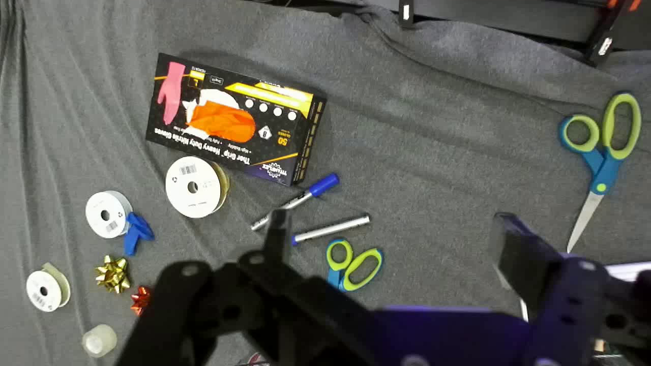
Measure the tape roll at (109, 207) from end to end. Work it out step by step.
True size ~ 8.5 cm
Endpoints: (109, 190), (109, 238)
Size in pixels = 238 - 190 = 48 px
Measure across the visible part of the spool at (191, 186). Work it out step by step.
True size ~ 10.6 cm
Endpoints: (165, 178), (225, 198)
Size in pixels = sqrt((225 - 165)**2 + (198 - 178)**2) = 63 px
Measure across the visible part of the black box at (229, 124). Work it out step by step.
True size ~ 13.0 cm
Endpoints: (220, 163), (243, 75)
Size in pixels = sqrt((243 - 220)**2 + (163 - 75)**2) = 91 px
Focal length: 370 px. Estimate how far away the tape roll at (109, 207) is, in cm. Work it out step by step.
Depth = focal length * true size / size in pixels = 370 * 8.5 / 48 = 65.5 cm
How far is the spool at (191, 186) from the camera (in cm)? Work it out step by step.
Depth = focal length * true size / size in pixels = 370 * 10.6 / 63 = 62.3 cm
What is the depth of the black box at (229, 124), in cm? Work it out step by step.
Depth = focal length * true size / size in pixels = 370 * 13.0 / 91 = 52.9 cm
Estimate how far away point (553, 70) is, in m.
0.458
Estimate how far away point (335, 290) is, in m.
0.094
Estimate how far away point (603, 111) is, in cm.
45.3
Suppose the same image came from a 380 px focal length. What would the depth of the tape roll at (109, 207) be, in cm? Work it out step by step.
Depth = focal length * true size / size in pixels = 380 * 8.5 / 48 = 67.3 cm
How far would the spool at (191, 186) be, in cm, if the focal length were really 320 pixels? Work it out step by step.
Depth = focal length * true size / size in pixels = 320 * 10.6 / 63 = 53.8 cm
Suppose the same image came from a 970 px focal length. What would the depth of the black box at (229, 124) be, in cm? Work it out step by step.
Depth = focal length * true size / size in pixels = 970 * 13.0 / 91 = 138.6 cm
